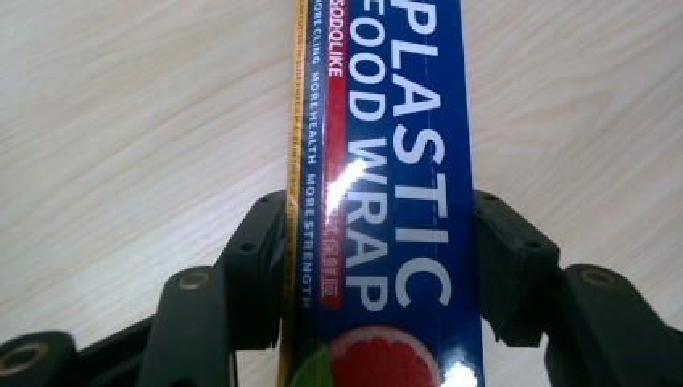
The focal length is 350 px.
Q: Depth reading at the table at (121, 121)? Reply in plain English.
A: The table at (121, 121) appears at a camera distance of 0.199 m.
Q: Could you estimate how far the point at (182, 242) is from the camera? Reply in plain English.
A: The camera sees the point at (182, 242) at a depth of 0.194 m.
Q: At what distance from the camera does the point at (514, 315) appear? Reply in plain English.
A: In this image, the depth of the point at (514, 315) is roughly 0.073 m.
